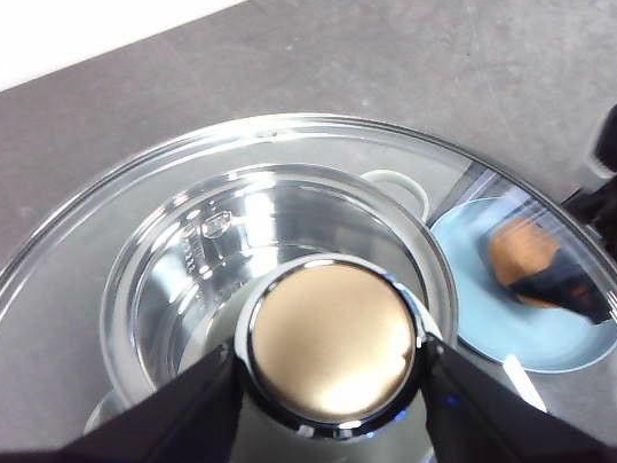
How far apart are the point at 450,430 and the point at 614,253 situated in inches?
13.76

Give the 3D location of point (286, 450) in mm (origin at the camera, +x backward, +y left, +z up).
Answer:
(-114, 5, -48)

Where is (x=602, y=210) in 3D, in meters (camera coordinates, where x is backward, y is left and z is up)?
(-0.381, -0.219, 0.016)

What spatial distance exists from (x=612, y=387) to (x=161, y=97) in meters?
0.592

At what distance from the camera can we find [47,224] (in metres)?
0.175

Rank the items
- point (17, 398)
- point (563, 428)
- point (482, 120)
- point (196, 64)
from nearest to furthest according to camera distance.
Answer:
point (563, 428) < point (17, 398) < point (482, 120) < point (196, 64)

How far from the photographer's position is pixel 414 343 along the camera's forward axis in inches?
4.48

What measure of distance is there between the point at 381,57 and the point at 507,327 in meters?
0.423

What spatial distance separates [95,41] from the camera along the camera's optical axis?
70.9cm

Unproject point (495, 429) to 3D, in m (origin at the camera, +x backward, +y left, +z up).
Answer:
(-0.083, -0.030, -0.032)

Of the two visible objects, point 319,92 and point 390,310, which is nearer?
point 390,310

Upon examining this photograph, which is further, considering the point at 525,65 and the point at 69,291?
the point at 525,65

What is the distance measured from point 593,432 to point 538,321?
10.5 cm

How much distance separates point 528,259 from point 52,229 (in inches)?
16.08

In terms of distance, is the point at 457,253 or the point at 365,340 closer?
the point at 365,340

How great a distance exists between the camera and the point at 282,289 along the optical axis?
11.7 centimetres

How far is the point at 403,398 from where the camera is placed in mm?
106

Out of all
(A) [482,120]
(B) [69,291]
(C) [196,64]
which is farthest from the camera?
(C) [196,64]

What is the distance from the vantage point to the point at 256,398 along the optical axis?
107mm

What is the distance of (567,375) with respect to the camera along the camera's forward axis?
462 mm

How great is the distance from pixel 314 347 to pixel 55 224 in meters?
0.112

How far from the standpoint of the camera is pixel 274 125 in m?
0.211

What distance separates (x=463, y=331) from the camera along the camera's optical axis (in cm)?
47.6
